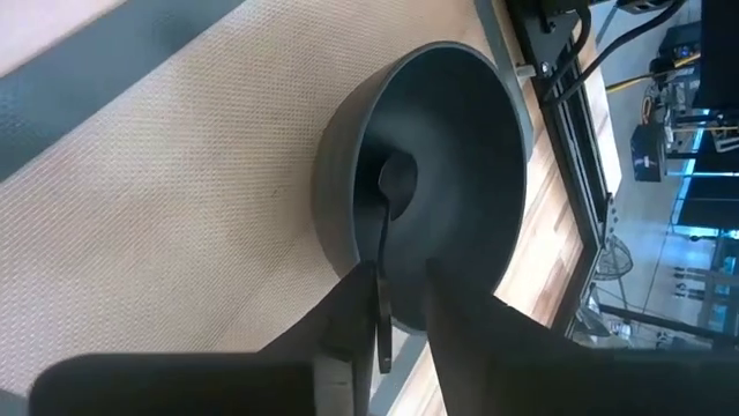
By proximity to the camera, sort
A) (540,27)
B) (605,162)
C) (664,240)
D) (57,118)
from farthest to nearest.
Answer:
(664,240) > (605,162) > (540,27) > (57,118)

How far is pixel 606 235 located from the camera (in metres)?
0.55

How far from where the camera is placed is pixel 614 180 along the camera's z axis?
61.1cm

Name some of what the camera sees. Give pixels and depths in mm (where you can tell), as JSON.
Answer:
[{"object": "dark spoon", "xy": [387, 220]}, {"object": "bowl", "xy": [449, 138], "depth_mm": 250}]

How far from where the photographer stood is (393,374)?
291mm

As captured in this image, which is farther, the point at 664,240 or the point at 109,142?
the point at 664,240

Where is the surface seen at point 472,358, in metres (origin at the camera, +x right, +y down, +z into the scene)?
(0.020, 0.028, 0.070)

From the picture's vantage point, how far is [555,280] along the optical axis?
0.49 m

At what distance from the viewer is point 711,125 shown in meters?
3.61

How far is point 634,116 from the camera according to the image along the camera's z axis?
11.352 ft

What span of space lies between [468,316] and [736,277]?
554.9cm

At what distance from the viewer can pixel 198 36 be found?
0.17 meters

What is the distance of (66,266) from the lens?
0.15 meters

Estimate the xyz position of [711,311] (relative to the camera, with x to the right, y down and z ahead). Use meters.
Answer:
(3.696, 1.075, 3.981)

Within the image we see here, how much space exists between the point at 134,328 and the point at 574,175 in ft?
1.54

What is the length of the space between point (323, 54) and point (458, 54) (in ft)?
0.26

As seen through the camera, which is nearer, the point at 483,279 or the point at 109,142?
the point at 109,142

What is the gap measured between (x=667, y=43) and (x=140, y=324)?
4966 millimetres
